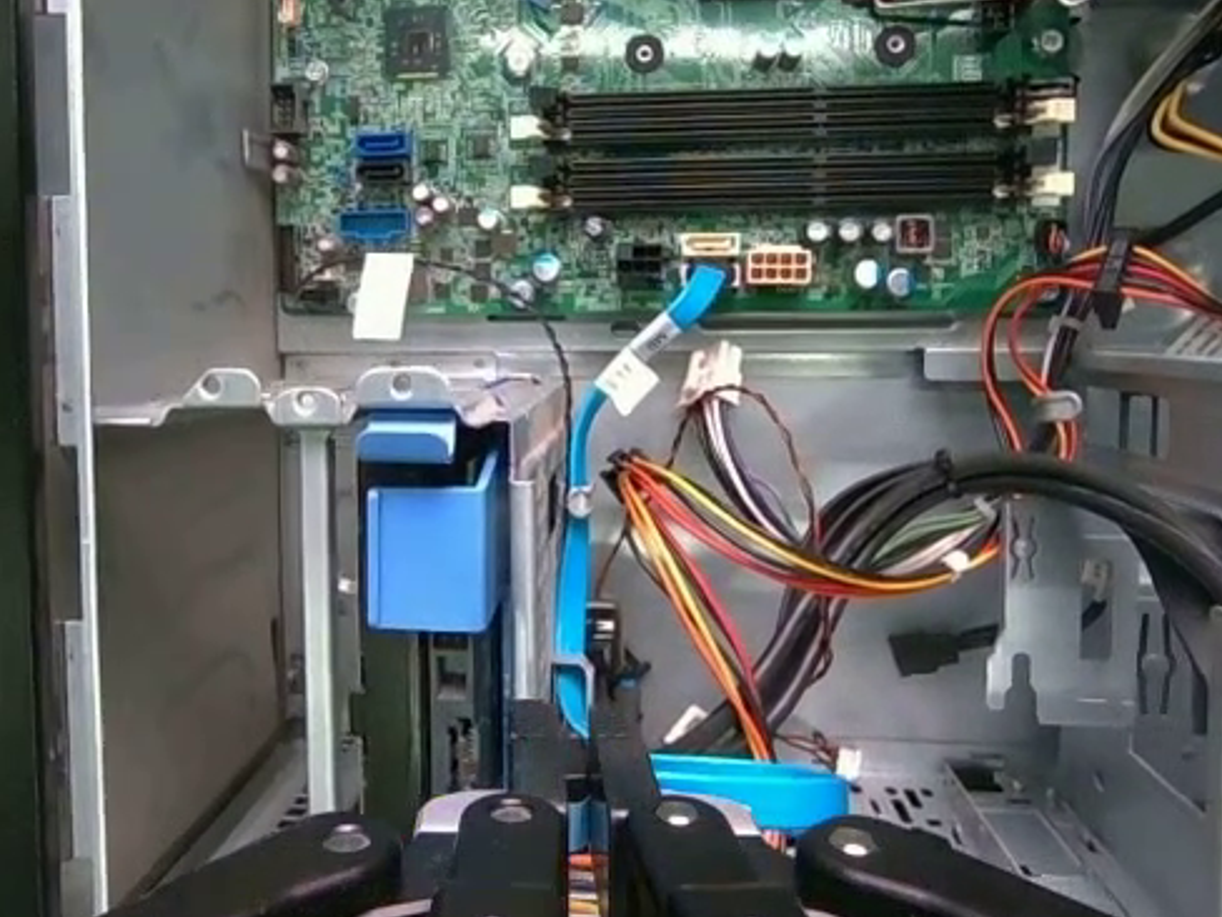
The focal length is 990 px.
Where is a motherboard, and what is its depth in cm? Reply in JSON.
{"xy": [597, 53], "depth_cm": 31.2}
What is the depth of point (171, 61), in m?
0.266
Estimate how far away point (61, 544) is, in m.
0.181
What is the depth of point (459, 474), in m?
0.185
